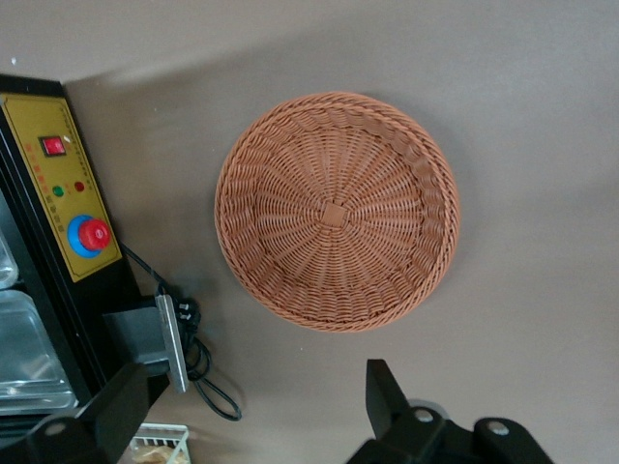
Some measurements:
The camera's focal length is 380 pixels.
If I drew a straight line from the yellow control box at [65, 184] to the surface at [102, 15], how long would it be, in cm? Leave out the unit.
22.0

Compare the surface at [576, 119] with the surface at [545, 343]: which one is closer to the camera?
surface at [576, 119]

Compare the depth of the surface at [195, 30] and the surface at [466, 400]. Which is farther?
surface at [466, 400]

